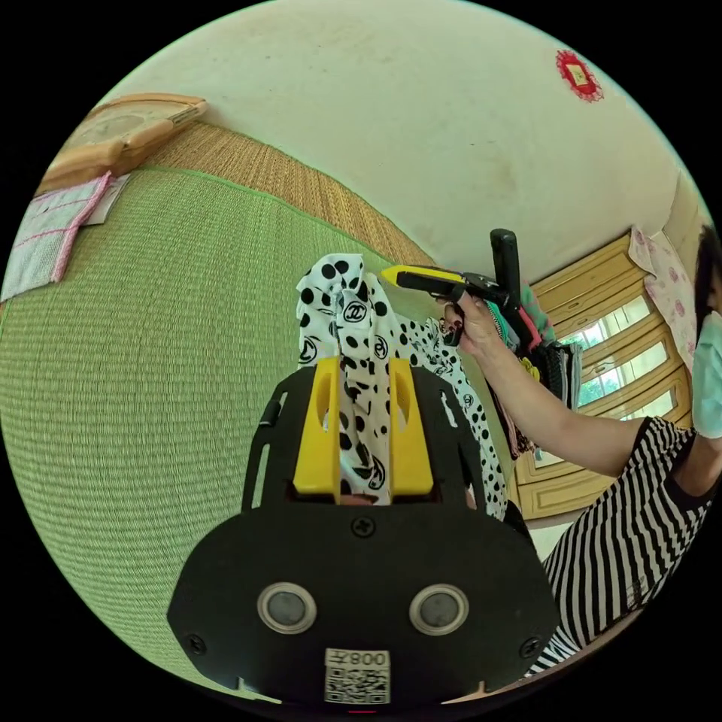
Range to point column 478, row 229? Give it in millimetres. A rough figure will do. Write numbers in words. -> Seven hundred forty-five millimetres
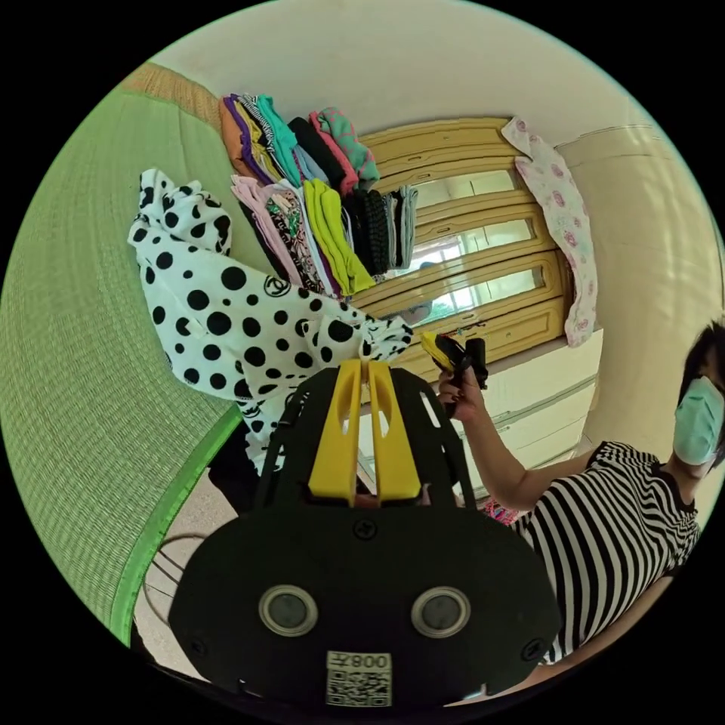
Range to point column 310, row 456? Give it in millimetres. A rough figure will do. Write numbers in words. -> Seventy-two millimetres
